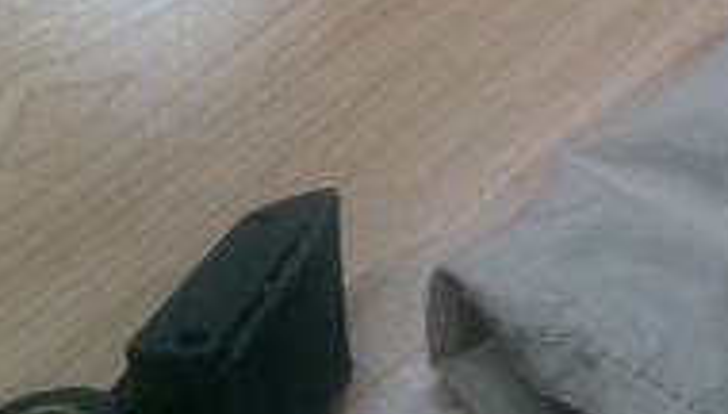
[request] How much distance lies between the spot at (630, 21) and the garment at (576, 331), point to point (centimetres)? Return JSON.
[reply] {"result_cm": 6.8}
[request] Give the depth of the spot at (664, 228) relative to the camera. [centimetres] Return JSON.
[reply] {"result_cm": 9.4}
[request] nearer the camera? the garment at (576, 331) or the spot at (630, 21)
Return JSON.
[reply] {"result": "garment at (576, 331)"}
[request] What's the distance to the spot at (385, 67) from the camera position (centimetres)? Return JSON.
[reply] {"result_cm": 13.0}
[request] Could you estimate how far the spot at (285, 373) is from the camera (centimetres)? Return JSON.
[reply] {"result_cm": 7.7}
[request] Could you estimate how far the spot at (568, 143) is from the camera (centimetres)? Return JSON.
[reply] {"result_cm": 11.9}
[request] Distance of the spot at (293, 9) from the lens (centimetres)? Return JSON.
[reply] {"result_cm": 13.8}
